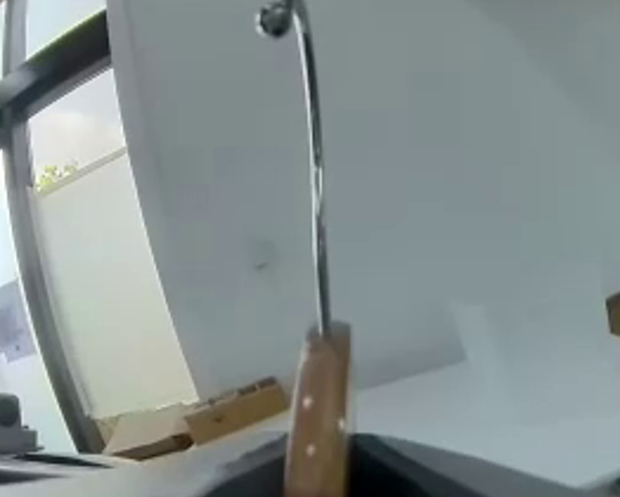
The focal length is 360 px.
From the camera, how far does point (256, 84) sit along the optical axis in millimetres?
1223

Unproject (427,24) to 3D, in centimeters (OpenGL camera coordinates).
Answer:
(41.8, 82.4, -114.9)

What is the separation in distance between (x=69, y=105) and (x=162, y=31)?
904 millimetres

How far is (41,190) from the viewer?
176.0 centimetres

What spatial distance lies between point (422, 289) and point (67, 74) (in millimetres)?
2138

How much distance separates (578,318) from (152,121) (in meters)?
1.436

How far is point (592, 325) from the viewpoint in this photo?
502mm

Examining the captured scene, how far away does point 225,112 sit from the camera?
123.4 centimetres

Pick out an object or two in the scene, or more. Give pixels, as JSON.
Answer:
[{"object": "metal hook", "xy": [308, 126]}]

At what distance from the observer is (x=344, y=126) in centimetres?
117.3

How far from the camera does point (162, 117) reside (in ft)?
4.166

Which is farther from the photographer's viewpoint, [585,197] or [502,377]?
[585,197]

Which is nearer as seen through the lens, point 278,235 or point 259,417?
point 259,417

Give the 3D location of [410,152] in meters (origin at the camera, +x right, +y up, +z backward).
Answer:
(0.332, 0.321, -1.139)

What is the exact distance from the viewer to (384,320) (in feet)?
3.700

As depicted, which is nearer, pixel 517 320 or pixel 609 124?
pixel 517 320

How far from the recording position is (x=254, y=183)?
3.962ft

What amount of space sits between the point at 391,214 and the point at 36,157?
201.2cm
